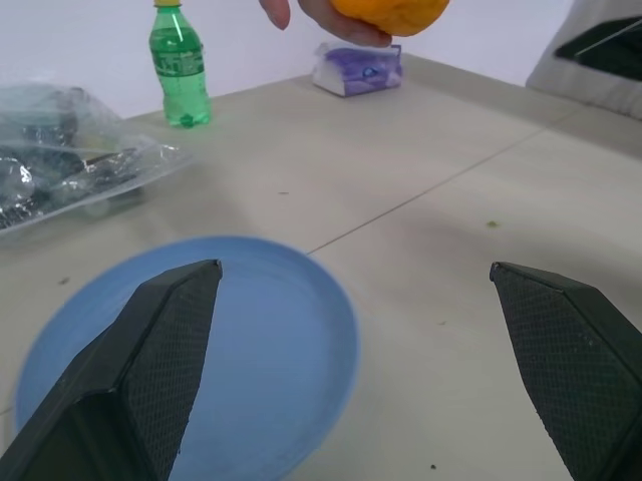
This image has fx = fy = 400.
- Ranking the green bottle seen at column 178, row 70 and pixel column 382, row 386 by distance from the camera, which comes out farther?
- The green bottle seen at column 178, row 70
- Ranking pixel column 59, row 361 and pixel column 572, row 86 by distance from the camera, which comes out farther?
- Pixel column 572, row 86
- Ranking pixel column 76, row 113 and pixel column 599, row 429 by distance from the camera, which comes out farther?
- Pixel column 76, row 113
